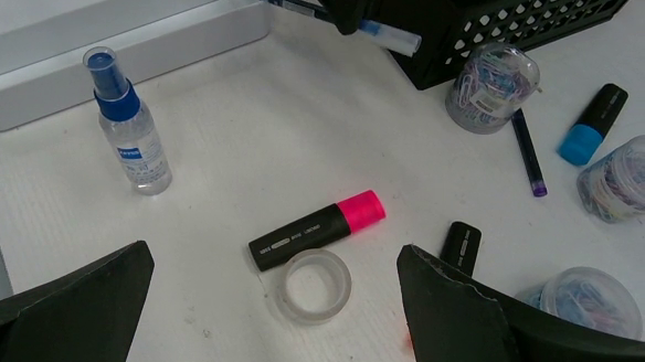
**Which one's closer to the fingers, the pink highlighter at (349, 216) or the blue highlighter at (584, 137)? Reply in plain English.**
I'd say the pink highlighter.

**Which one's closer to the fingers, the white compartment tray at (34, 1) or the small spray bottle? Reply in plain English.**
I'd say the small spray bottle.

